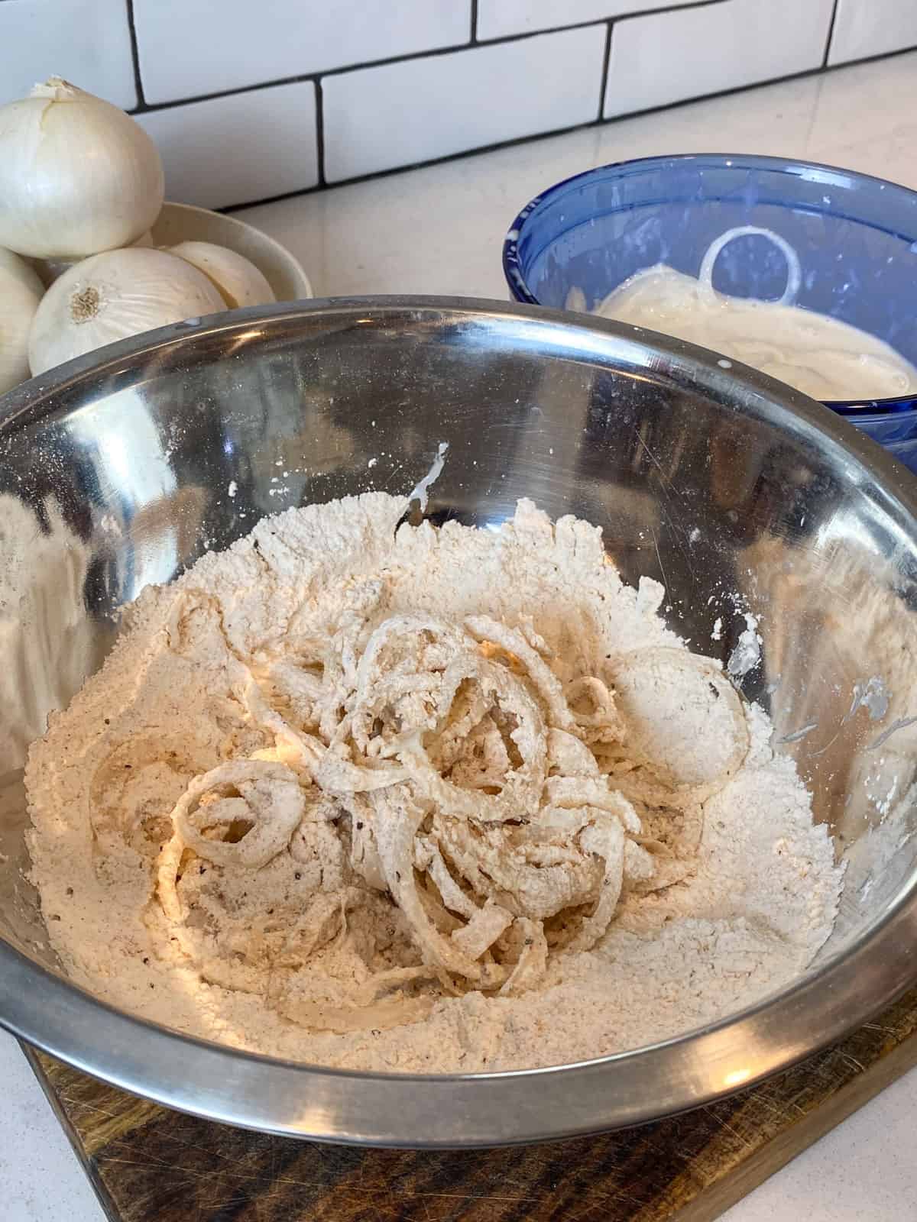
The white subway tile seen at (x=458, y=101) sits 124.4 cm from the camera.
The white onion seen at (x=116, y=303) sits 92.4 cm from the camera.
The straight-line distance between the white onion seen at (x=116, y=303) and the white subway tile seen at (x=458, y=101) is 41.6 cm.
